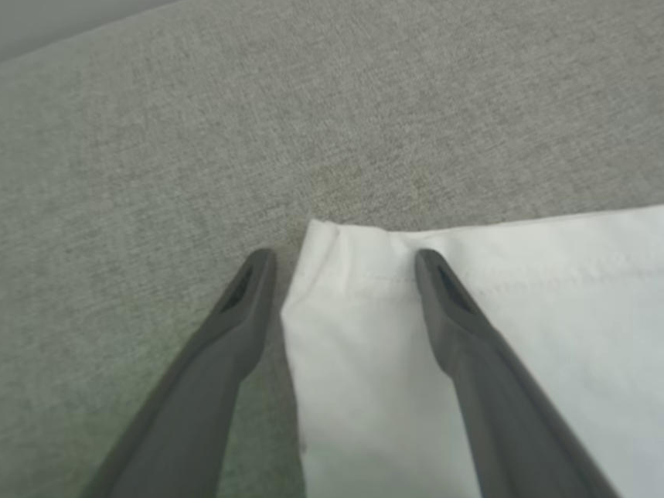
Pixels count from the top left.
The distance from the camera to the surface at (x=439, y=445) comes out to 9.0 cm.
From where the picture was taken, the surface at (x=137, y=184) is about 11.5 cm away.
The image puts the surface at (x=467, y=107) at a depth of 11.3 cm.
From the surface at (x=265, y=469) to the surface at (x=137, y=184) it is 8.6 cm.
